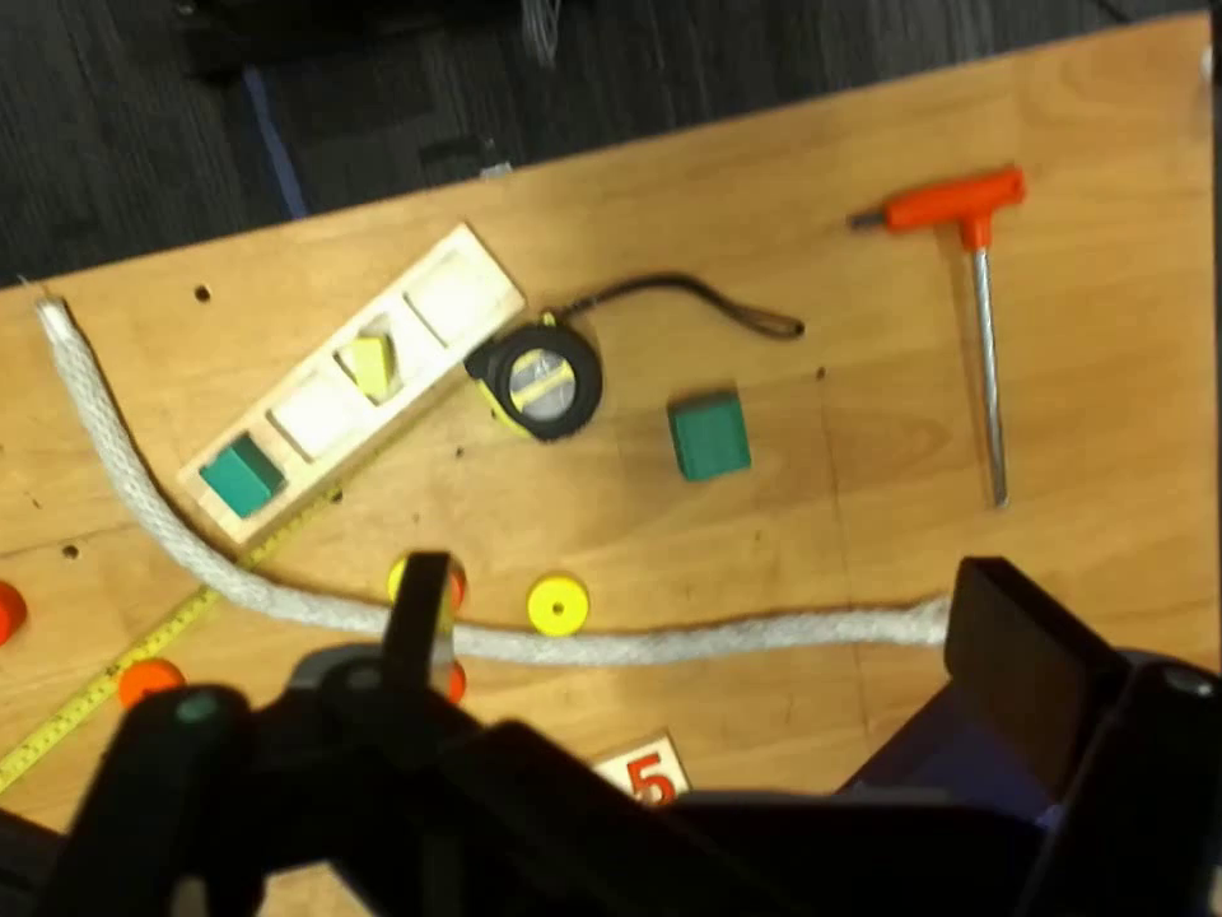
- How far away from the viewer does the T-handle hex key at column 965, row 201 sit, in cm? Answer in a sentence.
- The T-handle hex key at column 965, row 201 appears at a camera distance of 50.0 cm.
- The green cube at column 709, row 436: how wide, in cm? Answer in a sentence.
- The green cube at column 709, row 436 has a width of 4.1 cm.
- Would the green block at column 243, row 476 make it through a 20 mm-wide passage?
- No
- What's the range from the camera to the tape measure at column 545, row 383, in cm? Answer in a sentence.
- The tape measure at column 545, row 383 sits 50.2 cm from the camera.
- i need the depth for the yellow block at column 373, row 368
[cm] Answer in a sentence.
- The estimated depth of the yellow block at column 373, row 368 from the camera is 50.8 cm.
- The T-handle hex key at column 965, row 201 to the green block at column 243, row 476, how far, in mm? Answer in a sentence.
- The green block at column 243, row 476 lies at a distance from the T-handle hex key at column 965, row 201 of about 417 mm.
